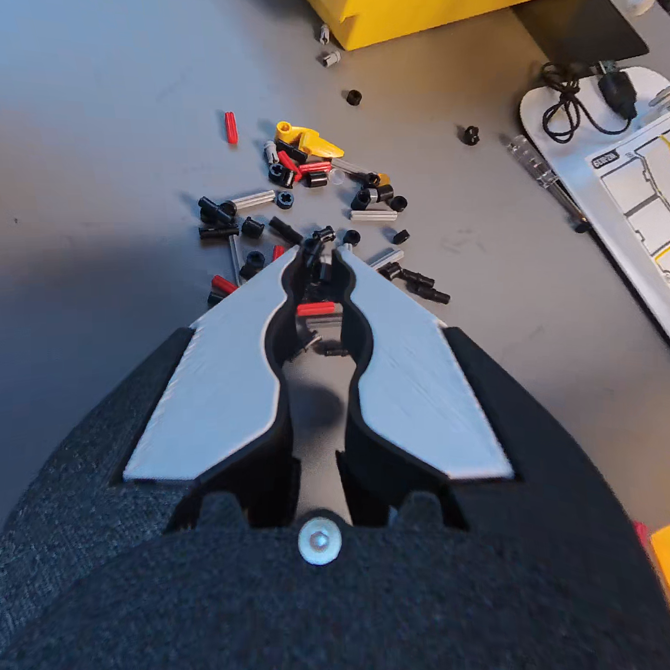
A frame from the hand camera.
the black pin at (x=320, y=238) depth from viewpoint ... 167 mm
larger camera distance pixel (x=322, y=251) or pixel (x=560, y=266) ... pixel (x=560, y=266)
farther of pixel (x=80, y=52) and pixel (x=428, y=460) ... pixel (x=80, y=52)
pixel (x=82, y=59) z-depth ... 161 mm
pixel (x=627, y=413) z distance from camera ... 196 mm
